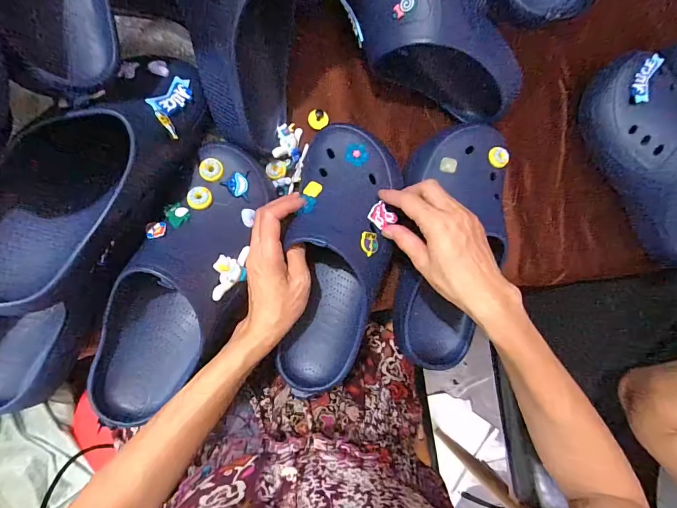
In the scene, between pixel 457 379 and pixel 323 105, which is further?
pixel 457 379

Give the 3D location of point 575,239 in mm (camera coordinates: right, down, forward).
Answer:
(330, -20, 522)

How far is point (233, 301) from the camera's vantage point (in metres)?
0.38

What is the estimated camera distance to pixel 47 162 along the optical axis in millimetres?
311

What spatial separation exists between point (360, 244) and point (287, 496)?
0.22 metres

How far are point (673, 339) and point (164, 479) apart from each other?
2.289 ft

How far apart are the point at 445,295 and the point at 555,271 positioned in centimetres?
27.8

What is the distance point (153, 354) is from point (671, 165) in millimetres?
653

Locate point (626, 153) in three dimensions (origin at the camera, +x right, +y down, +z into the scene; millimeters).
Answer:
(377, -132, 490)

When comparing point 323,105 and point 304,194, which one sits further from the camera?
point 323,105

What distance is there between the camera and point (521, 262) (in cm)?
50.0

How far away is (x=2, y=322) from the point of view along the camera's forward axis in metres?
0.37

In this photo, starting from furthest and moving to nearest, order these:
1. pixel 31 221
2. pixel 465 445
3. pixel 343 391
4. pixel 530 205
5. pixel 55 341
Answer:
pixel 465 445 > pixel 530 205 > pixel 343 391 > pixel 55 341 > pixel 31 221

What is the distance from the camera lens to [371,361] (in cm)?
51.3

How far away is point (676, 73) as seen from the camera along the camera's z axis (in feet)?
1.61

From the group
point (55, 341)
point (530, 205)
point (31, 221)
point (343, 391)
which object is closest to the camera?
point (31, 221)

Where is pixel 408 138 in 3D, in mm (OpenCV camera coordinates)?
(91, -150, 488)

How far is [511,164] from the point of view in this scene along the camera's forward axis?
0.53 m

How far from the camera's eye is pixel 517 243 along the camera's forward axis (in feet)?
1.64

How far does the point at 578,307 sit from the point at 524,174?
0.22 meters

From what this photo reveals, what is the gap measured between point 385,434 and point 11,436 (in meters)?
0.76

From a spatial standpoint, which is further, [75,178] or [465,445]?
[465,445]

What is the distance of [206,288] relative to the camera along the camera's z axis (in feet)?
1.17
